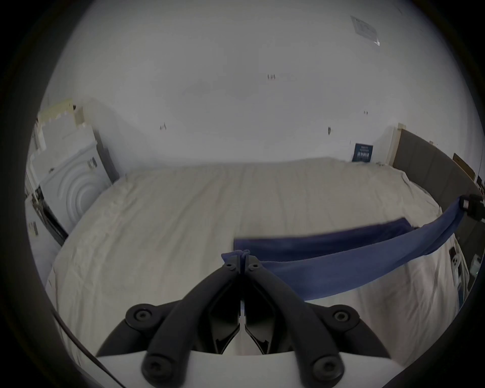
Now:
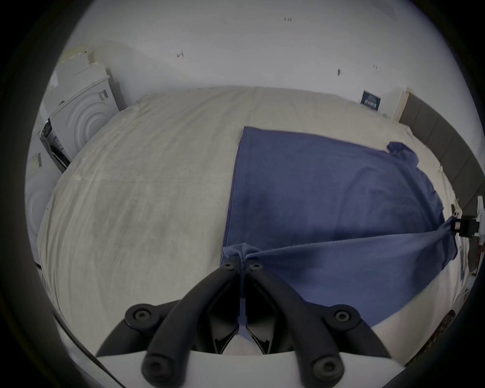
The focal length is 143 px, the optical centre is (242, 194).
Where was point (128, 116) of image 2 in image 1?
[116, 202]
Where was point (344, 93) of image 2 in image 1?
[336, 153]
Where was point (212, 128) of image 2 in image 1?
[197, 270]
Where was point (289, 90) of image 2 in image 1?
[279, 167]
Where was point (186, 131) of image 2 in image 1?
[172, 269]
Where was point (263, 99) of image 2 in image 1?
[250, 199]
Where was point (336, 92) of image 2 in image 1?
[327, 154]
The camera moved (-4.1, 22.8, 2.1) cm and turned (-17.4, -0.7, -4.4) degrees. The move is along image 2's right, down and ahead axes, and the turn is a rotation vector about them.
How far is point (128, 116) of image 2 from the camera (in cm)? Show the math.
Same point in image 1: (116, 202)
Lens distortion: too large to triangulate
Depth by eye ≈ 50.5 cm
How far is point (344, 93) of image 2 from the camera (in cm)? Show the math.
Same point in image 1: (336, 153)
Lens distortion: too large to triangulate
Depth by eye ≈ 61.6 cm
